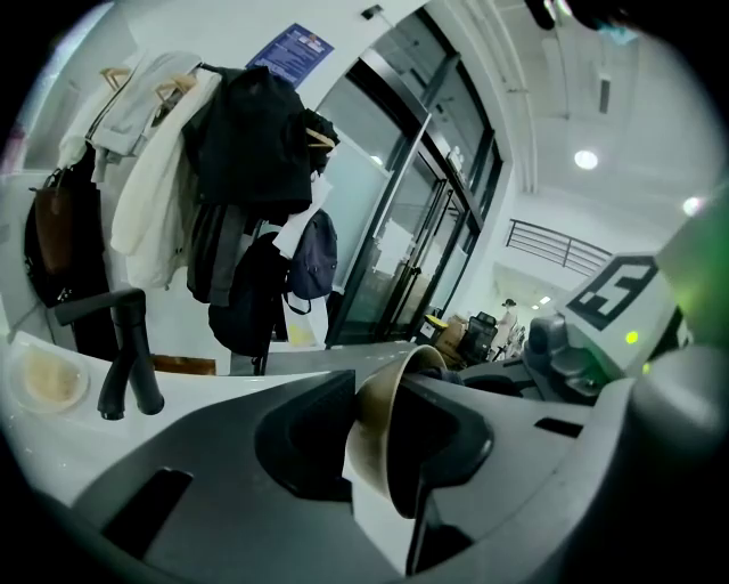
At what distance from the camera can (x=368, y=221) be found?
1567mm

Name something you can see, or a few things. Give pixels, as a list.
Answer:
- bowl (384, 402)

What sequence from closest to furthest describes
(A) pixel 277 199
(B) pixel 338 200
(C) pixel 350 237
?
(A) pixel 277 199
(B) pixel 338 200
(C) pixel 350 237

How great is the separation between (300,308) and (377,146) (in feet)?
5.295

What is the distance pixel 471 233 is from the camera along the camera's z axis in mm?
3153

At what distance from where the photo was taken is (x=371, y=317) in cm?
211.1

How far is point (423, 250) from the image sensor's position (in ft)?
7.049

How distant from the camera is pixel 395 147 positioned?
1.475 m

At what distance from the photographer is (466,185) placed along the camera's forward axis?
2.137 m

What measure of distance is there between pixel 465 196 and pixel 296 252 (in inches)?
106.64

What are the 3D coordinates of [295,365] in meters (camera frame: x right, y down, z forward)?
(-0.629, 0.662, 1.334)

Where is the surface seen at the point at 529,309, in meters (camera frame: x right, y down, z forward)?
(4.137, 0.552, 3.473)

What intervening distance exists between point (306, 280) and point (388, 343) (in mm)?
2081

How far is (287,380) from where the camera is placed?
306 mm

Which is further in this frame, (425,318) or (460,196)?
(425,318)

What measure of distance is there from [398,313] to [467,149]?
9.615 ft

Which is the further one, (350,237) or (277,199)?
(350,237)

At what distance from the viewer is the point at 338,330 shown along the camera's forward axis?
1.740m
